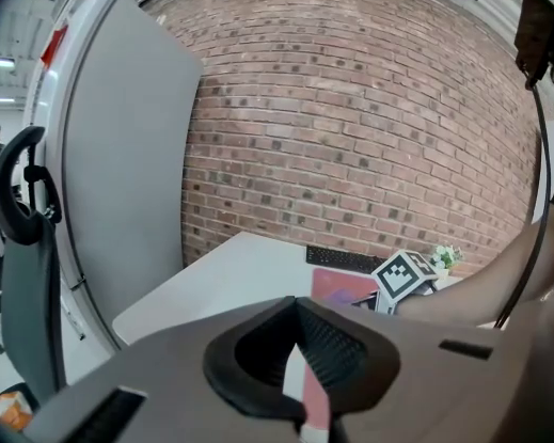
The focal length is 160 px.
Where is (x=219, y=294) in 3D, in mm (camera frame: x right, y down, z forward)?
(-138, 171, 357)

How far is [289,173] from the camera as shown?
0.643 metres

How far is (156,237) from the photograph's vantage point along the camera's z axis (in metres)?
0.608

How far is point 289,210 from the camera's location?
0.683 meters

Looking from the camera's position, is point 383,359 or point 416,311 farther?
point 416,311

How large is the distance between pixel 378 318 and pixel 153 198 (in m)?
0.739

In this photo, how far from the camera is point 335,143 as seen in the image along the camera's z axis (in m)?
0.572

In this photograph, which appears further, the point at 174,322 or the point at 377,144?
the point at 377,144

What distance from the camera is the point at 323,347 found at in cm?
7.3

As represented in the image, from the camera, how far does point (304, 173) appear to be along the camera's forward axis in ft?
2.066

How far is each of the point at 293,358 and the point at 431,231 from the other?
78.4 cm

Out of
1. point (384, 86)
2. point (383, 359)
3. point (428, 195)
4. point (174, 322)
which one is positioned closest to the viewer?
point (383, 359)

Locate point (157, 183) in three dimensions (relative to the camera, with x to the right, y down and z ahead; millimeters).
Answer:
(-470, -148, 557)

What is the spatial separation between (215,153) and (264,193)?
0.301 m

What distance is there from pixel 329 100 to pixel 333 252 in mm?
617

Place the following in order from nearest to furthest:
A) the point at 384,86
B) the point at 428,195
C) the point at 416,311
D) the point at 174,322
1. the point at 416,311
2. the point at 174,322
3. the point at 384,86
4. the point at 428,195

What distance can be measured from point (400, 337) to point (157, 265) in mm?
843

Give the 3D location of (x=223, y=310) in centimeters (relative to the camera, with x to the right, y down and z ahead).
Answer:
(-11.6, 18.7, 31.2)

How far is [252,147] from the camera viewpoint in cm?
65.1

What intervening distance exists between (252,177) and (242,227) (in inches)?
9.26

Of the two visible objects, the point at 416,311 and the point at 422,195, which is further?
the point at 422,195

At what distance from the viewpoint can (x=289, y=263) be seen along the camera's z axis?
0.545 metres

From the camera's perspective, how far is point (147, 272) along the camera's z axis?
0.579m
